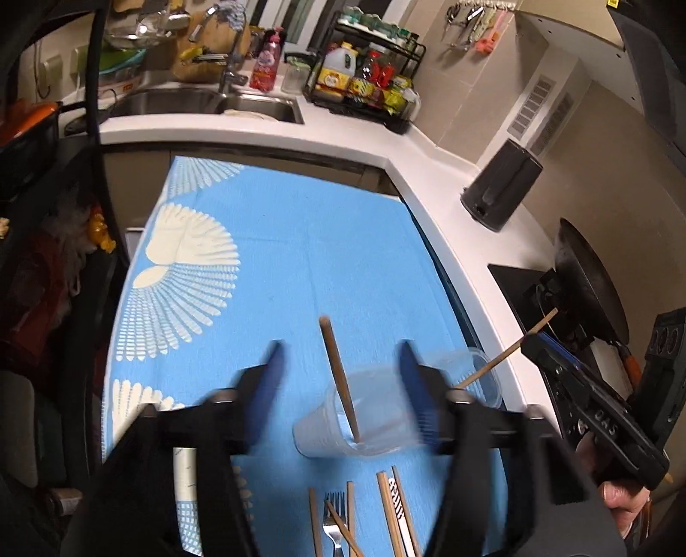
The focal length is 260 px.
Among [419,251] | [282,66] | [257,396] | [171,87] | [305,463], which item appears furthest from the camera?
[282,66]

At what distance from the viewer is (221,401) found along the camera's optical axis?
71 mm

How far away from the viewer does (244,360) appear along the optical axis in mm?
278

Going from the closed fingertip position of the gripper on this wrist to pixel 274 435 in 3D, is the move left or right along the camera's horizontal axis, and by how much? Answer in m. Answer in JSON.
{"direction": "left", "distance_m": 0.074}

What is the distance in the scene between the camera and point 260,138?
553mm

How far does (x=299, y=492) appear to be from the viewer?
0.21m

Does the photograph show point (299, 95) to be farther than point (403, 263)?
Yes

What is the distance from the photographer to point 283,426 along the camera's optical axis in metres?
0.25

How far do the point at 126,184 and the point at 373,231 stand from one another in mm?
678

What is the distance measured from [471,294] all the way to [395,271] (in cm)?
14.7

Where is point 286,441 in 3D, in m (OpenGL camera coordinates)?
(-0.061, -0.174, -0.239)

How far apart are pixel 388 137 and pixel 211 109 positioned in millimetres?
621

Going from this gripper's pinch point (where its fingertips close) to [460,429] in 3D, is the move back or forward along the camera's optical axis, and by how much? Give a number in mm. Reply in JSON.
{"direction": "back", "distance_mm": 69}

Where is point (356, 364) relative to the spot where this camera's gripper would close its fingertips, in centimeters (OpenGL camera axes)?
(1.6, -7.5, -19.5)

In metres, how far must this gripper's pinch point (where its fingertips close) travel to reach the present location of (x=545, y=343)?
0.15

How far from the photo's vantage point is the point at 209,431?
5.9 centimetres

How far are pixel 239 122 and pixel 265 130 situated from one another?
8.2 centimetres

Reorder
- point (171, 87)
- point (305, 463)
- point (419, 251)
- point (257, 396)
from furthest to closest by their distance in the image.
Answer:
point (171, 87)
point (419, 251)
point (305, 463)
point (257, 396)

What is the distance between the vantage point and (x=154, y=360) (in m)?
0.23

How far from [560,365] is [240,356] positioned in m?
0.31

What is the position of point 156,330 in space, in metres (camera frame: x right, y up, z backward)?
(-0.220, -0.061, -0.250)

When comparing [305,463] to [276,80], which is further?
[276,80]

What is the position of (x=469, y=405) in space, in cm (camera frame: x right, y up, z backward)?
(4.0, -4.0, -7.0)

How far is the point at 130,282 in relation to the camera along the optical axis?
0.27 metres

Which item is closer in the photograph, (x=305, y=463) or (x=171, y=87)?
(x=305, y=463)

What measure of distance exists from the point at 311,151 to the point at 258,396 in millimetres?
656

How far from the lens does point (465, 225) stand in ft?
1.95
